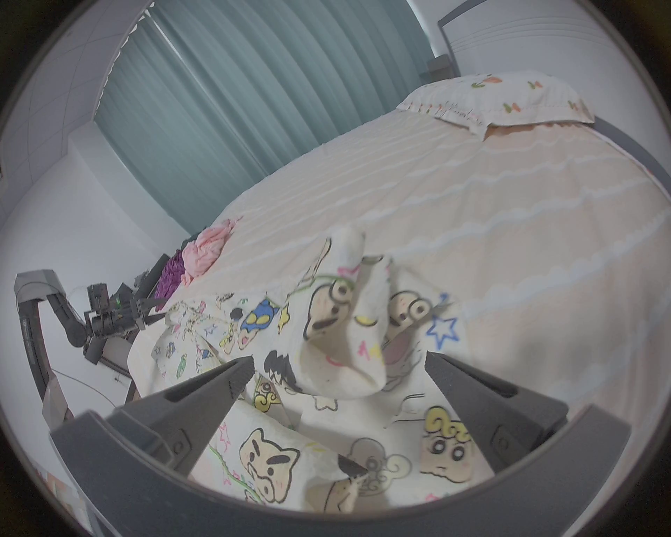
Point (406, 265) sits 16.4 centimeters from the camera.
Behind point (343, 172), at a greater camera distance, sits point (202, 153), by 91.2 centimeters.
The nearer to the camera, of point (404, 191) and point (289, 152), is point (404, 191).
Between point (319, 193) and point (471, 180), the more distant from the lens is point (319, 193).
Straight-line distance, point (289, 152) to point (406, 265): 161.7 centimeters.
